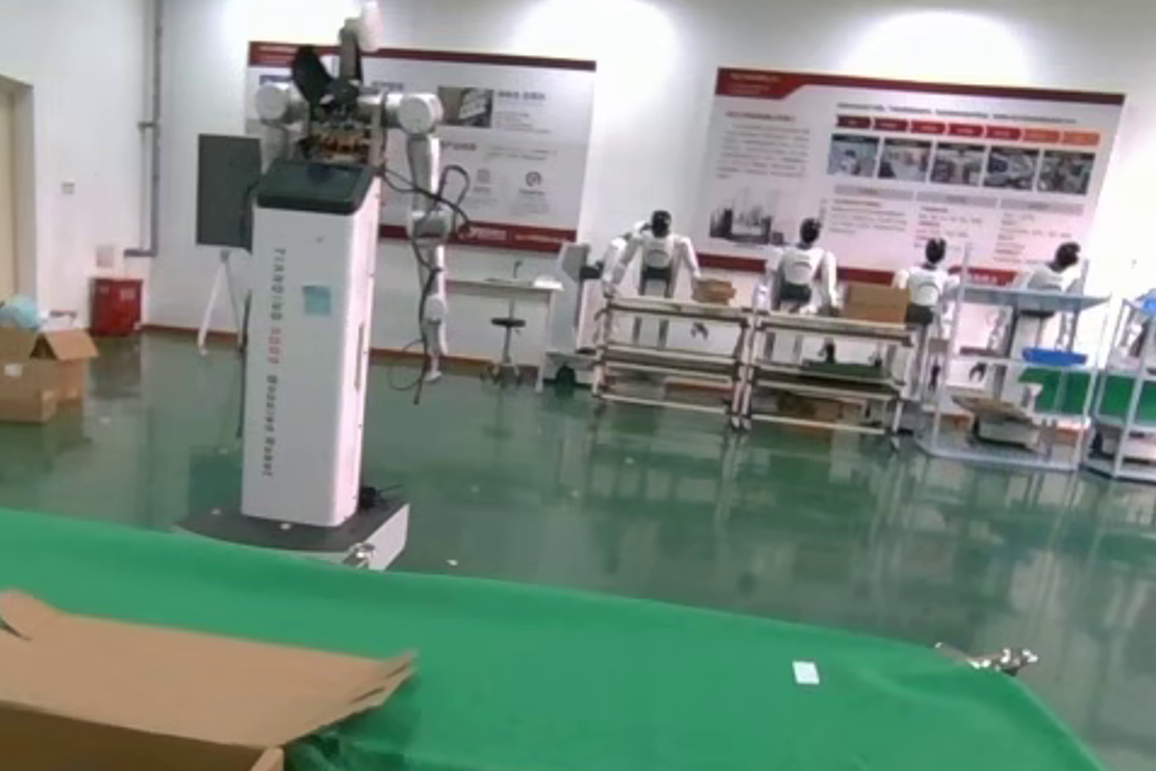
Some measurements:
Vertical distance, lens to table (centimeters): 29.1
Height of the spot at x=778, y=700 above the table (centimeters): 0.0
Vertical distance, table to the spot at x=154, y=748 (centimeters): 4.4
